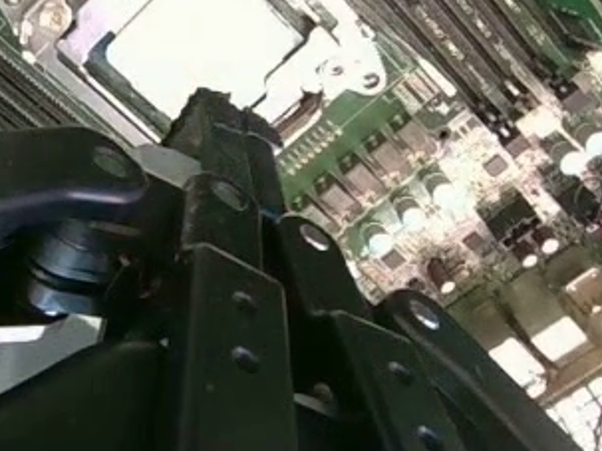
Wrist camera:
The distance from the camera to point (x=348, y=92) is 246 mm.
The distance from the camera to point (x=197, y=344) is 81 mm.
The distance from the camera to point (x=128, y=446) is 73 mm.
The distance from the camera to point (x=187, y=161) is 134 mm.
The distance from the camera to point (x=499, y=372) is 117 mm.
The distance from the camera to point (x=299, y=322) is 108 mm.
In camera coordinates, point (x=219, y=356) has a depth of 81 mm.
